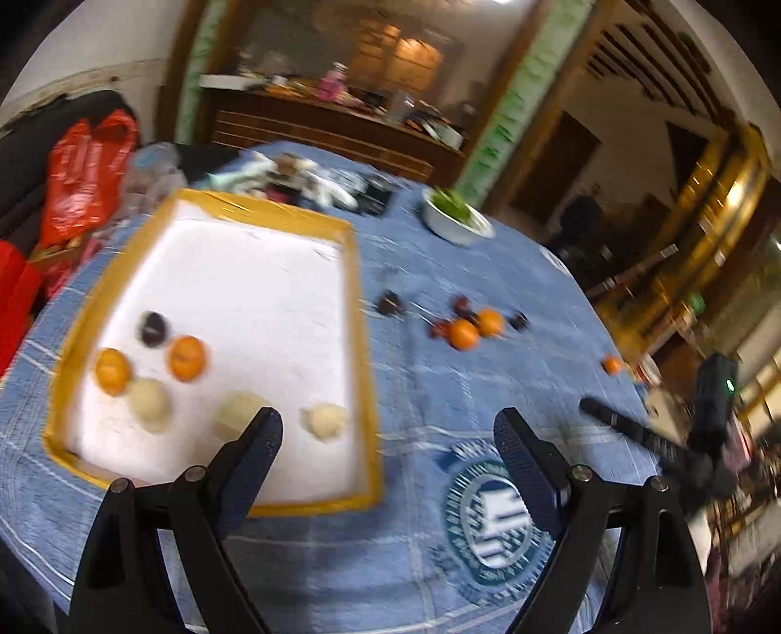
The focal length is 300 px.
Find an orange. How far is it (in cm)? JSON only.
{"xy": [464, 337], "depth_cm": 32.5}
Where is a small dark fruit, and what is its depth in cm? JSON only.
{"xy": [153, 331], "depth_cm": 17.9}
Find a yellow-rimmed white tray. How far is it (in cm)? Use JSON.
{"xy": [261, 280], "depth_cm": 28.8}
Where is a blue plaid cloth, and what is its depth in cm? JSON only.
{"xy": [451, 553], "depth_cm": 16.8}
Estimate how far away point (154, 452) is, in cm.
14.3
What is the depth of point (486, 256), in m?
0.564
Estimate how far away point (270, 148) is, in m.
0.568
